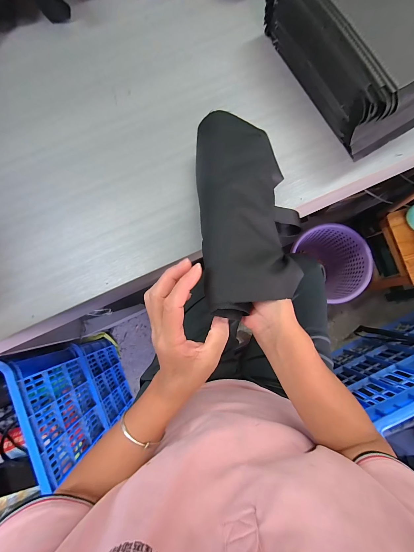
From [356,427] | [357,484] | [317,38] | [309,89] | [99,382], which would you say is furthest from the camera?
[99,382]

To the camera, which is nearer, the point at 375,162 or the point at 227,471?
the point at 227,471

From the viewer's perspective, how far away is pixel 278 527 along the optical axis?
203 millimetres

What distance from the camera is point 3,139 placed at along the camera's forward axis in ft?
1.49

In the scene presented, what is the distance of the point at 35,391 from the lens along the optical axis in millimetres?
594

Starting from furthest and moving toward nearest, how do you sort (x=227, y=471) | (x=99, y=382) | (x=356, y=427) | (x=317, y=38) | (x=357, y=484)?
(x=99, y=382), (x=317, y=38), (x=356, y=427), (x=227, y=471), (x=357, y=484)

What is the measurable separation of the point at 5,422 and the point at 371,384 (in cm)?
101.4

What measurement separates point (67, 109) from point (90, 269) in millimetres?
296

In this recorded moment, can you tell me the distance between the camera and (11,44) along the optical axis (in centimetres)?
47.8

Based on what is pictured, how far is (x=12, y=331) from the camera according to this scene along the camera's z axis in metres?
0.42

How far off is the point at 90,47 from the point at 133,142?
0.692ft

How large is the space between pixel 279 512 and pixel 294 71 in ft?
2.04

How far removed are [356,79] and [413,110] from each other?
0.559 ft

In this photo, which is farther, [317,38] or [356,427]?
[317,38]

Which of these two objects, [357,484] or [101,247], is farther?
[101,247]

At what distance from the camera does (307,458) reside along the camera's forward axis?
0.27 metres

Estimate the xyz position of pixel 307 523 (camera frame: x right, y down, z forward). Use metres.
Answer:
(0.079, 0.195, 0.203)

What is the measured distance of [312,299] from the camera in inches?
19.79

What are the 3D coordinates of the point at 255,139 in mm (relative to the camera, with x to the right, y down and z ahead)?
(65, -184, 348)

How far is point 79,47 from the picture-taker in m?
0.48

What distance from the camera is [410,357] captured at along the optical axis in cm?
74.5

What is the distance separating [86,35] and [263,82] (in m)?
0.35

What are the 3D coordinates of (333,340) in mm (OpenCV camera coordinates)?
(555, 281, 1124)
